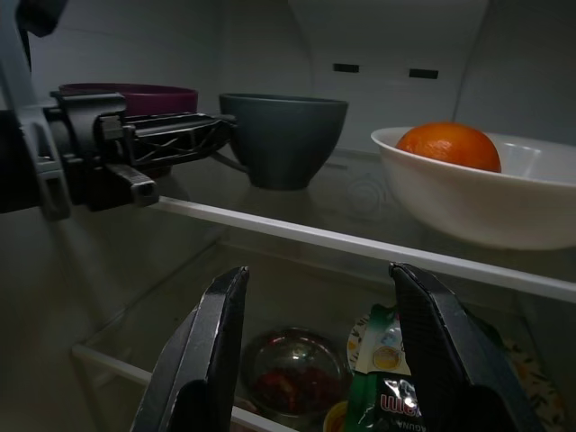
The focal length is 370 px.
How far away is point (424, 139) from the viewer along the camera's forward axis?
198 mm

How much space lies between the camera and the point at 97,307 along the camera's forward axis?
337mm

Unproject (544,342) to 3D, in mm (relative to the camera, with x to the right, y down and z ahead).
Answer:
(234, 122, 326)

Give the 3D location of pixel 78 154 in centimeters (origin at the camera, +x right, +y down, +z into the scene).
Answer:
(-9.6, -2.5, 16.5)

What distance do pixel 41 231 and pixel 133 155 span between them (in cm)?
14.8

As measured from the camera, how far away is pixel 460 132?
193 millimetres

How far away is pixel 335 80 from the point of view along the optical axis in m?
0.455

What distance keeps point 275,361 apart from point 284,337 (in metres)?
0.034

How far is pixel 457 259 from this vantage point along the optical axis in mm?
179

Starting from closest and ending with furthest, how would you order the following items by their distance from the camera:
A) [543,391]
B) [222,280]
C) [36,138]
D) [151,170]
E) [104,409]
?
[222,280], [36,138], [151,170], [543,391], [104,409]

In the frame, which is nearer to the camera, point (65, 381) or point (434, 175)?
point (434, 175)

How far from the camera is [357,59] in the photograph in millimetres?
436

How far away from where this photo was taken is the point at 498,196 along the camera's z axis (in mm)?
161

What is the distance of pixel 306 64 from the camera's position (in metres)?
0.460

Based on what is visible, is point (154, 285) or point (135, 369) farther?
point (154, 285)

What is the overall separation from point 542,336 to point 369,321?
16.1 cm

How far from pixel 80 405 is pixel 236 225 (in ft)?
0.895

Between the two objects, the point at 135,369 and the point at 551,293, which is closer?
the point at 551,293

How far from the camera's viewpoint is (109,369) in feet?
1.015

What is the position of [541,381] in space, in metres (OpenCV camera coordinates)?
(0.208, 0.142, 0.295)

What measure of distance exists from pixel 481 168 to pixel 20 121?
0.212 m

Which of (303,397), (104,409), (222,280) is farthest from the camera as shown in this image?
(303,397)

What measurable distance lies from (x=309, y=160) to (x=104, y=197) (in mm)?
130
